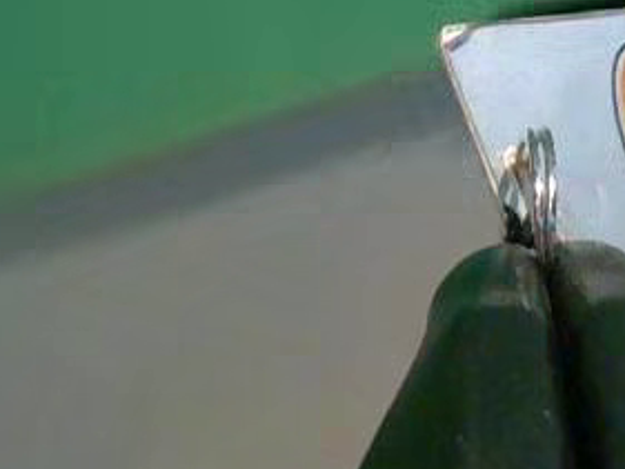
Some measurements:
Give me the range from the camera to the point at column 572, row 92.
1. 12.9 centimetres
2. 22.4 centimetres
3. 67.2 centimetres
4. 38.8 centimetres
1
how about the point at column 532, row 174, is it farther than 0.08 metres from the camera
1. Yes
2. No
1
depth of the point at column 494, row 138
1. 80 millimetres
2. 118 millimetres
2
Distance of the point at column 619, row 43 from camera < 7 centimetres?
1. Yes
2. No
2
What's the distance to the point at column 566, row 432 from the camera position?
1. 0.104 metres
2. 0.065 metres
2
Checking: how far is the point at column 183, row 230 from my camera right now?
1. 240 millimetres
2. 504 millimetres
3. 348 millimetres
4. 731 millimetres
3
